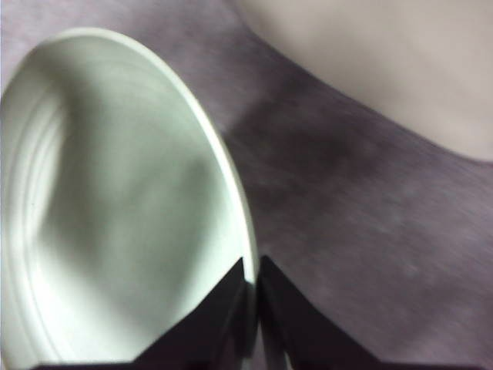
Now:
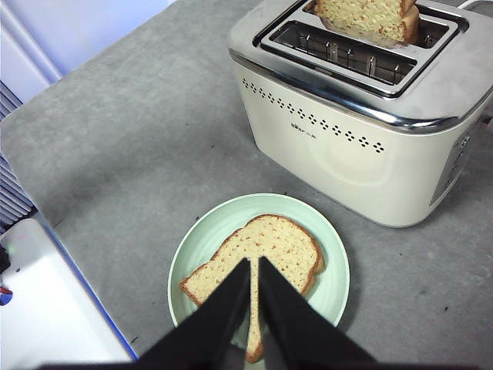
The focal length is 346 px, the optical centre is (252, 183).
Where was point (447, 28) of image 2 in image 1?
out of view
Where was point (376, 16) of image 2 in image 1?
out of view
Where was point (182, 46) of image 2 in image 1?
out of view
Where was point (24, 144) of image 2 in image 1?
out of view
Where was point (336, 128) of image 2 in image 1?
out of view
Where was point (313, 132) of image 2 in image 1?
out of view
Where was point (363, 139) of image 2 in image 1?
out of view
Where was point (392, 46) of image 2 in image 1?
out of view
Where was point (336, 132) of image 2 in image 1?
out of view
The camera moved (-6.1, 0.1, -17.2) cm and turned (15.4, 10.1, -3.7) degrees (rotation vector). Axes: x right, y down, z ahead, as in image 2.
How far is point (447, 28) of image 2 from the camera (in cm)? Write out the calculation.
Match in image 1: out of view, so can't triangulate
Depth ≈ 30.4 cm
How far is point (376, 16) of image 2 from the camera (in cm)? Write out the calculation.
Match in image 1: out of view, so can't triangulate
Depth ≈ 32.6 cm
